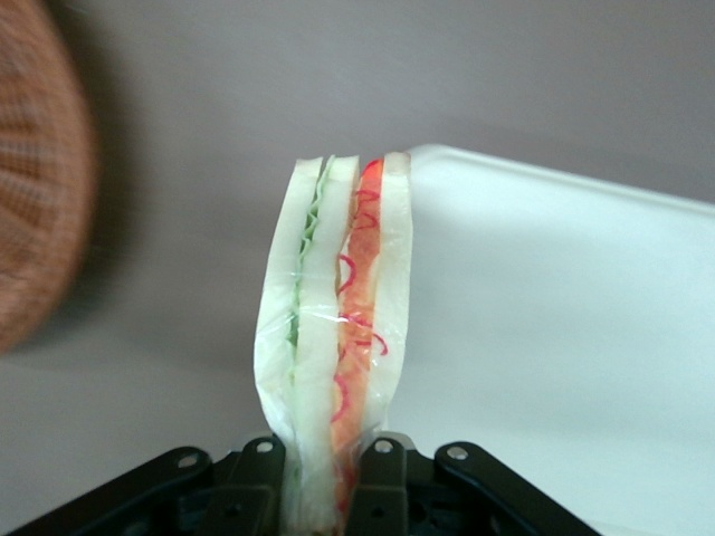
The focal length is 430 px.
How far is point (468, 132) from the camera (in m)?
0.26
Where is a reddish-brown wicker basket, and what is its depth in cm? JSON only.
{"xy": [39, 201], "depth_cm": 27.2}
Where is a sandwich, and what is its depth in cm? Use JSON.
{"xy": [336, 336], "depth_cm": 12.5}
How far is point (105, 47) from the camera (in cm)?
25.8
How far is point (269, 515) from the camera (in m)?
0.09
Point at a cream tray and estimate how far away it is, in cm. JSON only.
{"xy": [581, 336], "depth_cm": 29.4}
